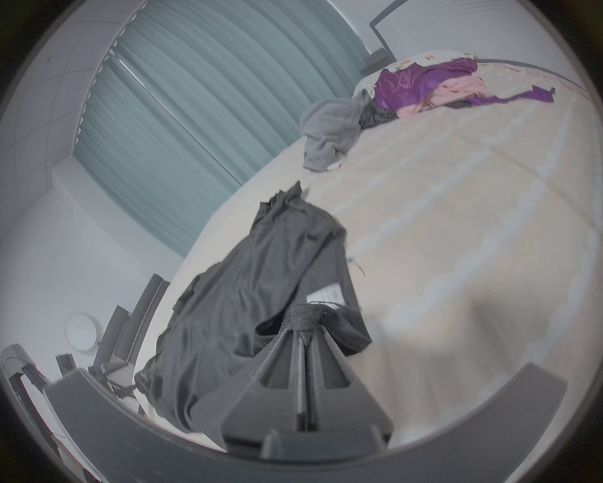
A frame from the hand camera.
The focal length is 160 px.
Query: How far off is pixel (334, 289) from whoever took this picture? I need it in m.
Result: 0.14
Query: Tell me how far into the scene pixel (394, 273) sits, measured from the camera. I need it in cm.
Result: 12
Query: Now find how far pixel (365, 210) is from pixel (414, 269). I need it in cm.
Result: 9
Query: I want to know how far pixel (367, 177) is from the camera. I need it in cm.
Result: 22
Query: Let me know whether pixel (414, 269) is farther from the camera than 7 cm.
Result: Yes
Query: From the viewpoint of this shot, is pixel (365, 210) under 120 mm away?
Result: No
